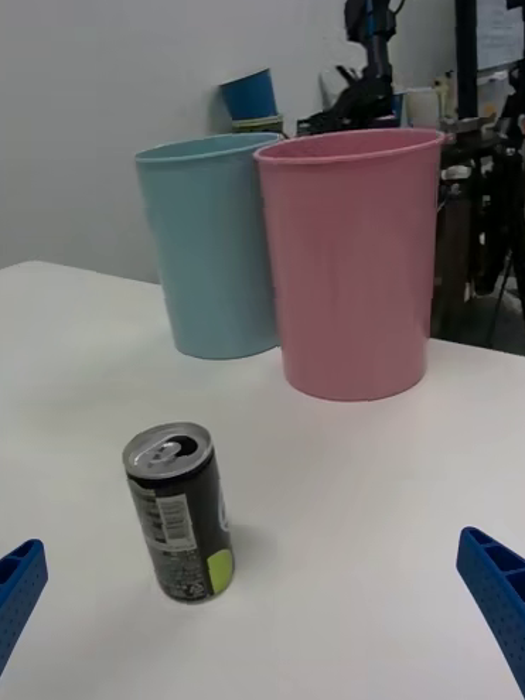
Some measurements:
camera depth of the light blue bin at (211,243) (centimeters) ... 57.9
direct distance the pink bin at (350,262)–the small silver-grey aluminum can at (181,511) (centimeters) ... 26.0
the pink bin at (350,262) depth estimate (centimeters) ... 47.0
